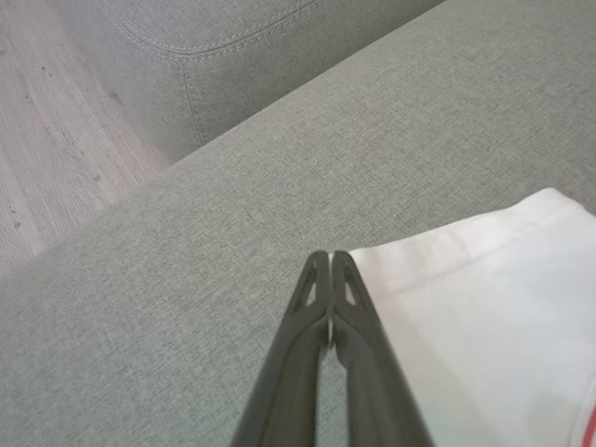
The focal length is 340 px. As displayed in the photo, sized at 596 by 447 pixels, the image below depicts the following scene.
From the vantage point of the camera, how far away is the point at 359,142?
18.7cm

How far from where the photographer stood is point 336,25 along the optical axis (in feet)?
1.02

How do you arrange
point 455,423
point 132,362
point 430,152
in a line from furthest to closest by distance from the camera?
1. point 430,152
2. point 132,362
3. point 455,423

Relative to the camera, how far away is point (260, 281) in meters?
0.16

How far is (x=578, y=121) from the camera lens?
0.547 feet

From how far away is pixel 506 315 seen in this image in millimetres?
129

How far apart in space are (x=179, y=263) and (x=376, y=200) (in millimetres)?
103

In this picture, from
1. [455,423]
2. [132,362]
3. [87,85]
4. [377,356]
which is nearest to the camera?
[377,356]

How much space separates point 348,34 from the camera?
0.32m

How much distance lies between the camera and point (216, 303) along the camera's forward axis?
0.519 feet

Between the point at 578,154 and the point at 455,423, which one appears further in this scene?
the point at 578,154

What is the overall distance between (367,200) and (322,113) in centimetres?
6.9

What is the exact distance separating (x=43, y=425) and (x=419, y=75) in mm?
266

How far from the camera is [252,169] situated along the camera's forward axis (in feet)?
0.64

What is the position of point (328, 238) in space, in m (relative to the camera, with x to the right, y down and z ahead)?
(0.015, 0.007, 0.162)

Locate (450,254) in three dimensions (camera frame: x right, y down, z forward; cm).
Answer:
(6.8, 1.4, 14.4)

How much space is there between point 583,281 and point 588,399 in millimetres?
46

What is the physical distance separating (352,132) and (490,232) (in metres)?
0.09

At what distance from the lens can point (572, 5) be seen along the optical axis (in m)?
0.21

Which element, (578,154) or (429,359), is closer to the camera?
(429,359)

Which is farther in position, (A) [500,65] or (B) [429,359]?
(A) [500,65]

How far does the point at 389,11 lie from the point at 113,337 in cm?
36.0

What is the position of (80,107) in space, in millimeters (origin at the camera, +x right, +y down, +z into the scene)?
(-447, -240, 734)
